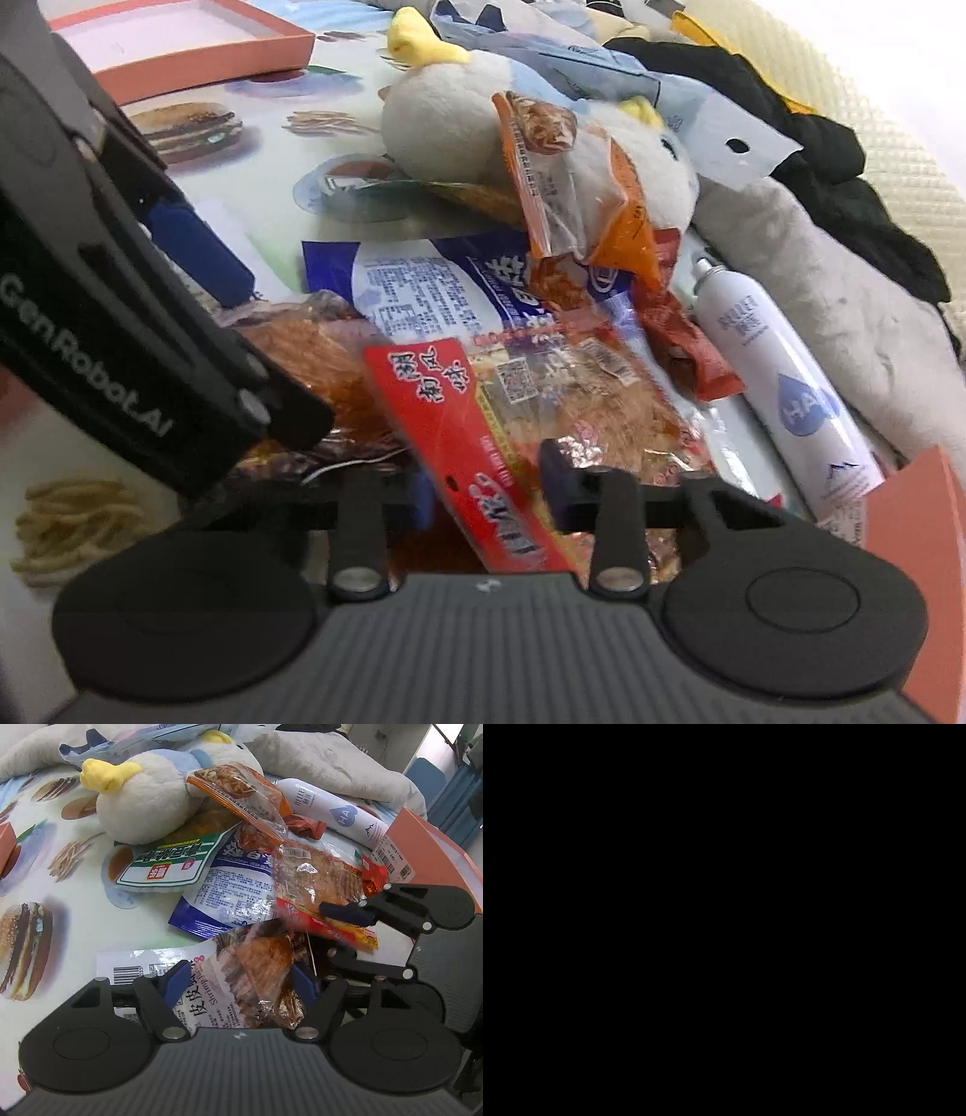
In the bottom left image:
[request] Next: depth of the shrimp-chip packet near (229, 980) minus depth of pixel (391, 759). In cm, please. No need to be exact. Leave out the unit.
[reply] -118
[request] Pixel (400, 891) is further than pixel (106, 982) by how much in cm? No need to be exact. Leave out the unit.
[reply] 7
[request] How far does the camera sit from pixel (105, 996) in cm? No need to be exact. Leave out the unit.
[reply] 7
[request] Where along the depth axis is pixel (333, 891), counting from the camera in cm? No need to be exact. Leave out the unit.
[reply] 24
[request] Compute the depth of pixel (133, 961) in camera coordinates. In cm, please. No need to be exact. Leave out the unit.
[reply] 15
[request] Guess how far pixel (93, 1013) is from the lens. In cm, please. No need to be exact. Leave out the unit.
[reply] 6
